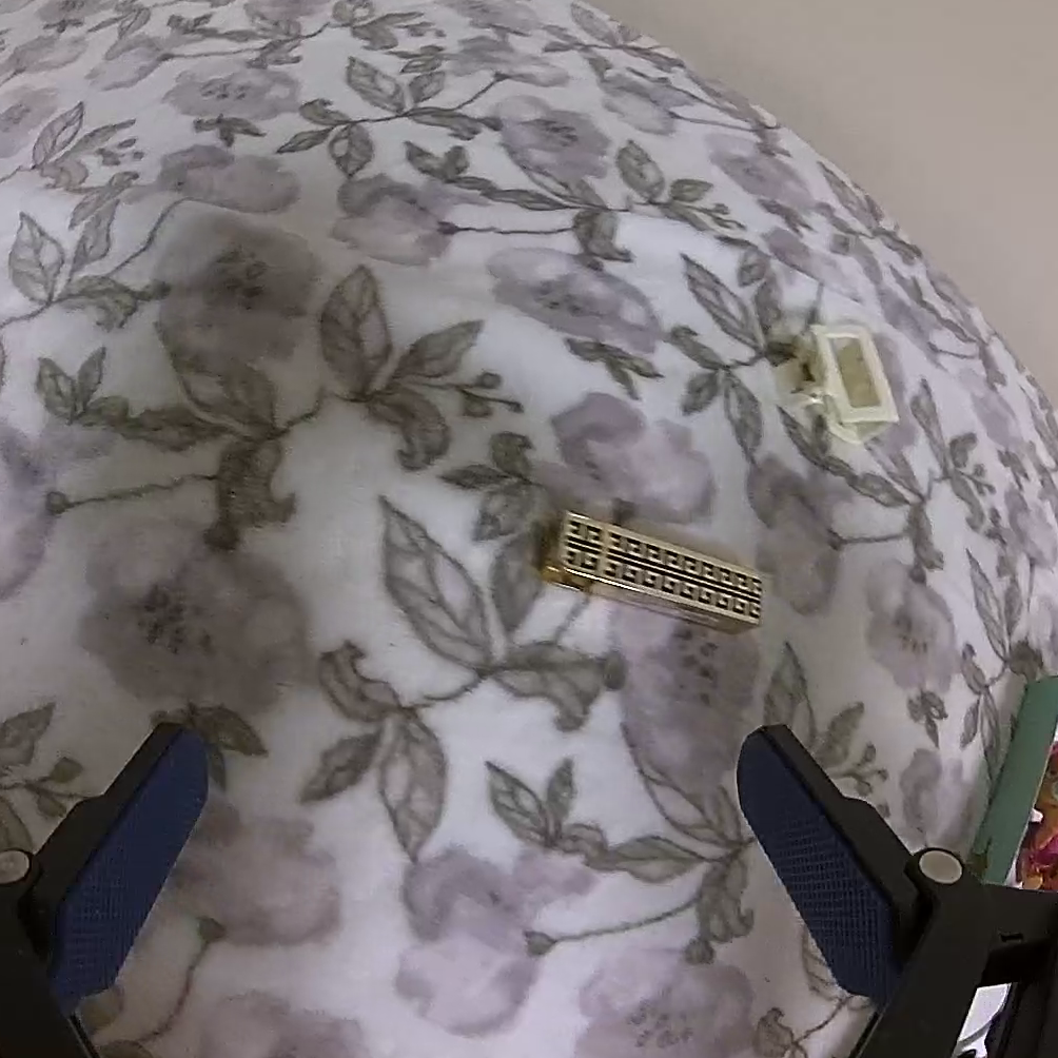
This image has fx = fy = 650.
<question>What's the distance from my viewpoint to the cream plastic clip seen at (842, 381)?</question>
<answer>approx. 25.1 cm</answer>
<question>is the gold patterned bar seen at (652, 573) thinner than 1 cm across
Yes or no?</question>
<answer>no</answer>
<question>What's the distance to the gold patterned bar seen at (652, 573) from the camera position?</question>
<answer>approx. 20.6 cm</answer>
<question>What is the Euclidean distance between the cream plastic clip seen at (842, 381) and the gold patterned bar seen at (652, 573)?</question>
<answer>approx. 14.4 cm</answer>
